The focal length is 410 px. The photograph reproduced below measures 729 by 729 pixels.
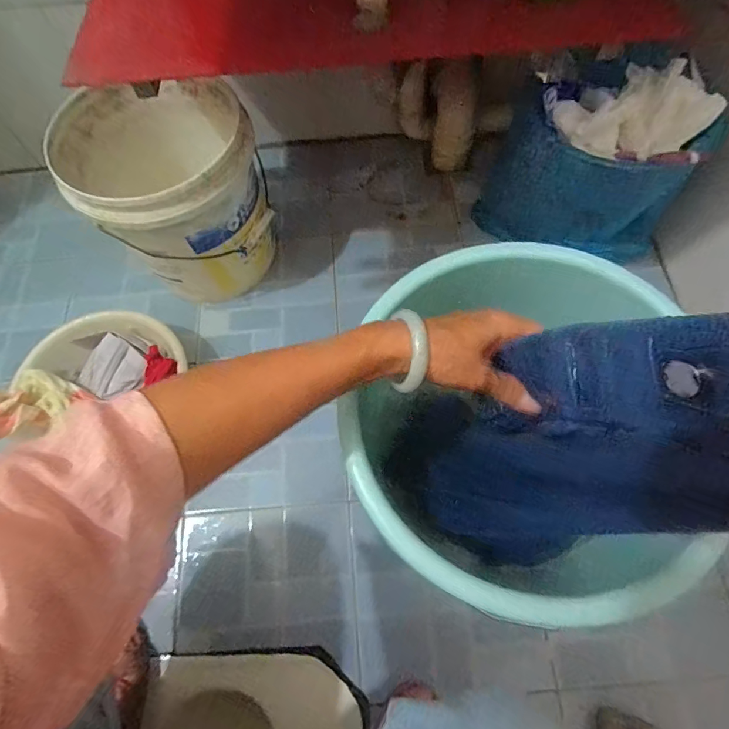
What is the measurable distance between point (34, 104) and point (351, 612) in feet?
4.122

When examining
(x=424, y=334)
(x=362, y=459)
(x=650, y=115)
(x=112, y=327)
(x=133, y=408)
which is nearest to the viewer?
(x=133, y=408)

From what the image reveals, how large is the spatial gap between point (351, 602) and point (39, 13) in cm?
129.3

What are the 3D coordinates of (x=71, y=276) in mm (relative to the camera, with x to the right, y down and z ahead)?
(-627, -188, 886)

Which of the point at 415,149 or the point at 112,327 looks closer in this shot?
the point at 112,327

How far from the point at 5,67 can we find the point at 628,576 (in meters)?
1.318

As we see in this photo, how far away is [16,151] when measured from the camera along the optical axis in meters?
1.016

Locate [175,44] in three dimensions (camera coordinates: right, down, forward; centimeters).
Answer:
(-29.3, -49.5, 63.8)

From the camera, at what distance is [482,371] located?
300 mm

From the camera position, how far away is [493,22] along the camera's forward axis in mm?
534

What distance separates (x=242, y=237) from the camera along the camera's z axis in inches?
25.61

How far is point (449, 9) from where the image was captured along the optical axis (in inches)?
20.52

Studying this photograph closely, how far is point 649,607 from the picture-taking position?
29.0cm

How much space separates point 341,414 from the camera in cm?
35.7

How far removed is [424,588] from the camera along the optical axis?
0.575 m

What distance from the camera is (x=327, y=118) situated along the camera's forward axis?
34.54 inches

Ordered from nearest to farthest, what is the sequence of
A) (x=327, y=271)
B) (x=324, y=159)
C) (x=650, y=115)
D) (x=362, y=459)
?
(x=362, y=459) < (x=650, y=115) < (x=327, y=271) < (x=324, y=159)

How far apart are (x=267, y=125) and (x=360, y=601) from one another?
0.883 metres

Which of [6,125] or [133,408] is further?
[6,125]

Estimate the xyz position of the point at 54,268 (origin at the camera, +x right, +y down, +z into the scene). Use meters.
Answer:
(-0.653, -0.202, 0.869)

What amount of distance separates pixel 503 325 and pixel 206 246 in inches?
19.33

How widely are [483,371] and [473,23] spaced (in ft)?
1.668

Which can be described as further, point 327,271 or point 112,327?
point 327,271
